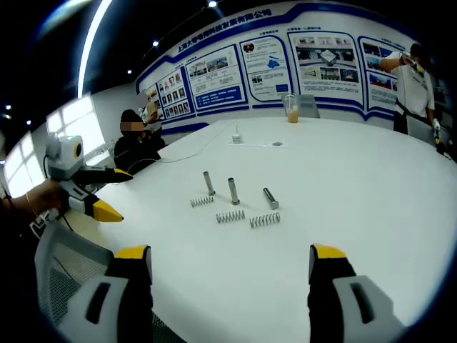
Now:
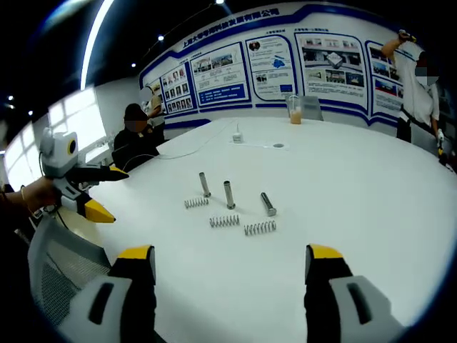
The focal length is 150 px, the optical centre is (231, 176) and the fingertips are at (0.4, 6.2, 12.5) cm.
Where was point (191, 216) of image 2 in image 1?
[196, 214]
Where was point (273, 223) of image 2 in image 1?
[277, 215]
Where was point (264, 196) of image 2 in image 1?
[266, 191]
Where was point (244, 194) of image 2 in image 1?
[247, 191]
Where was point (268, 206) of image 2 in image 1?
[270, 200]
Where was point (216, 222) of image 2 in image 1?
[223, 217]
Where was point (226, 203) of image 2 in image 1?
[231, 199]
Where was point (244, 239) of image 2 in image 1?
[249, 232]
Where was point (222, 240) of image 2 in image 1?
[227, 236]
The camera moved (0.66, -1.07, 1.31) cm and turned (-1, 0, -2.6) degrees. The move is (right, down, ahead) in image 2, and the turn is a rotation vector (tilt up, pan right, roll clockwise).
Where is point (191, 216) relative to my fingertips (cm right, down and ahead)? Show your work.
Match in image 1: (196, 214)
Lens distortion: small
Without the rotation = (196, 214) rotated by (1, 0, 2.6) degrees = (195, 210)
Disparity in y = 210 - 216 = -6 px, too small to triangulate
Estimated depth ≈ 28.3 cm
Right of the camera ≈ -7.8 cm
Down from the camera ≈ 8.0 cm
Offset = (right, down, depth) - fingertips = (-7.8, 8.0, 28.3) - (0.4, 6.2, 12.5) = (-8.2, 1.8, 15.8) cm
If I closed now, would that point be between the fingertips? no
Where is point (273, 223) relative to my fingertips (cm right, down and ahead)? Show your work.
Match in image 1: (277, 215)
Lens distortion: small
Without the rotation = (277, 215) rotated by (1, 0, 2.6) degrees = (275, 214)
Disparity in y = 214 - 223 = -9 px, too small to triangulate
Estimated depth ≈ 22.8 cm
Right of the camera ≈ 6.8 cm
Down from the camera ≈ 7.5 cm
Offset = (right, down, depth) - fingertips = (6.8, 7.5, 22.8) - (0.4, 6.2, 12.5) = (6.4, 1.3, 10.3) cm
If I closed now, would that point be between the fingertips? no
